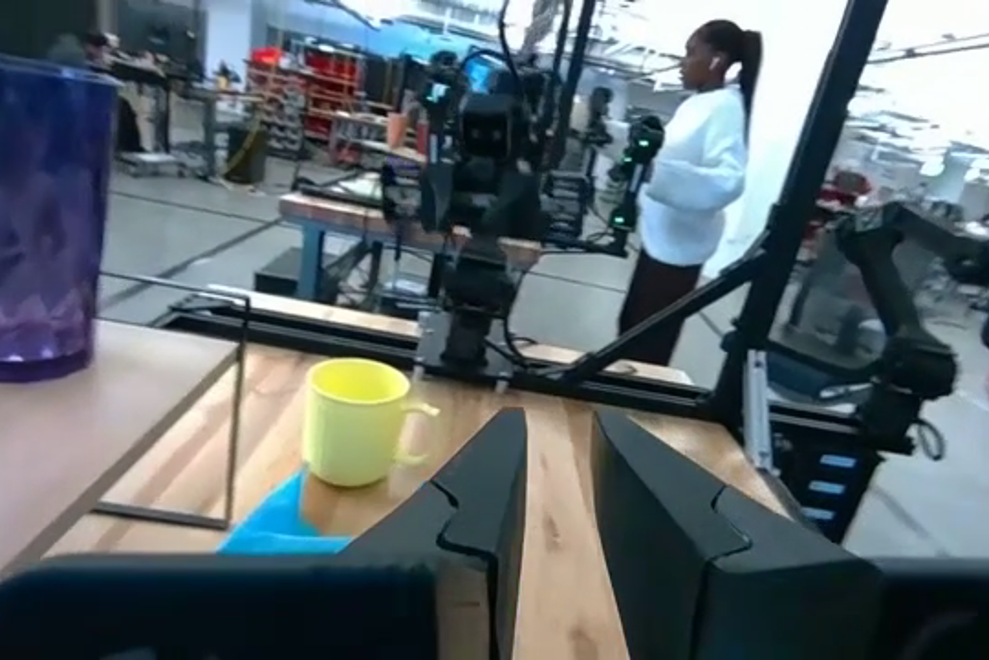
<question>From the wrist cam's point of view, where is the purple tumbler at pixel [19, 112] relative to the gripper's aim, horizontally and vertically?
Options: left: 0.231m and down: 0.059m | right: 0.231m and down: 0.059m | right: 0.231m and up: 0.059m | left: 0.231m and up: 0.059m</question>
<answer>left: 0.231m and up: 0.059m</answer>
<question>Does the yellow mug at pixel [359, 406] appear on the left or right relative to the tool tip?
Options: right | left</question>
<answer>left</answer>
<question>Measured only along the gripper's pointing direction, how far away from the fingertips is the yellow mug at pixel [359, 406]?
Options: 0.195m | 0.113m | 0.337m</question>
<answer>0.337m</answer>
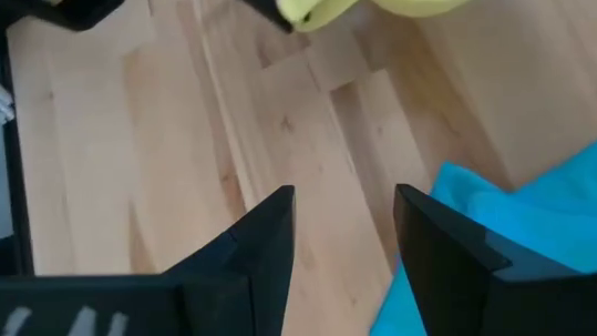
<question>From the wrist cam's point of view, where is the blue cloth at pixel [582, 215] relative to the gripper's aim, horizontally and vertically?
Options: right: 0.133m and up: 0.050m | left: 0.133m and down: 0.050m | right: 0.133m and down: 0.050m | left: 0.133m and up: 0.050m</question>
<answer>right: 0.133m and down: 0.050m</answer>
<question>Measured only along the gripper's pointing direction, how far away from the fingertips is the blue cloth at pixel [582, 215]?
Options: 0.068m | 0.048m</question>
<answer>0.068m</answer>
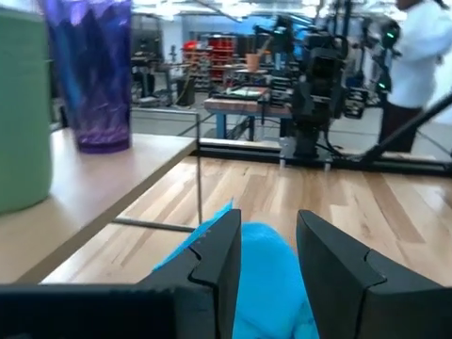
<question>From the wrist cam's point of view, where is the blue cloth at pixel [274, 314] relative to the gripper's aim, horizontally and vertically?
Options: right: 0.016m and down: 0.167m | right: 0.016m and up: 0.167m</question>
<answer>right: 0.016m and down: 0.167m</answer>
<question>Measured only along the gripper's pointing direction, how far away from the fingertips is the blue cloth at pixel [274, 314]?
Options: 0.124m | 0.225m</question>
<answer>0.124m</answer>
